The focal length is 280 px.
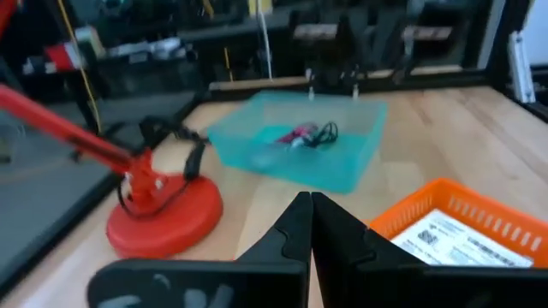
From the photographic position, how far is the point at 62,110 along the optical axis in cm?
333.3

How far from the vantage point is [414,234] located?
0.862ft

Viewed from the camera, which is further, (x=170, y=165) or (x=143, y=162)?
(x=170, y=165)

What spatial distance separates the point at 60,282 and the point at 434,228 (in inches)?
15.72

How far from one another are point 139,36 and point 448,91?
3.475m

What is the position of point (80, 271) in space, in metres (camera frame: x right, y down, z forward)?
(-0.225, 0.132, 0.315)

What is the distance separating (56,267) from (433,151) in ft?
1.777

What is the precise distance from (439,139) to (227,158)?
1.182 feet

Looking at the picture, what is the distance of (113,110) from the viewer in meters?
3.335

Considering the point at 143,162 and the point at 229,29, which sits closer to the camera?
the point at 143,162

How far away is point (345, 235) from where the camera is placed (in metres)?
0.069

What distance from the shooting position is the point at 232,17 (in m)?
1.076

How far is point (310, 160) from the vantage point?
37.0 cm

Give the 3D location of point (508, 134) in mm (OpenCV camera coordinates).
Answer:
(386, -37, 456)

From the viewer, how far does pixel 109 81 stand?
347.1cm

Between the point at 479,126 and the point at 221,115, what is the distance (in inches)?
20.98

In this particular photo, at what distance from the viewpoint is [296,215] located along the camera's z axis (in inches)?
3.21

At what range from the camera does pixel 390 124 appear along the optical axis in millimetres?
534

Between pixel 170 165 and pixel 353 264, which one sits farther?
pixel 170 165

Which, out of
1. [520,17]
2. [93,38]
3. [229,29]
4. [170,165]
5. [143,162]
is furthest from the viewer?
[93,38]

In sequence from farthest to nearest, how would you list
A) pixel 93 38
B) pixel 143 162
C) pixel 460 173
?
pixel 93 38 > pixel 460 173 > pixel 143 162

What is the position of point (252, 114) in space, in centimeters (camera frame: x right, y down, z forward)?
(-4.8, -8.3, 54.5)

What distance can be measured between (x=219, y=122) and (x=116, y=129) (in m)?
2.820
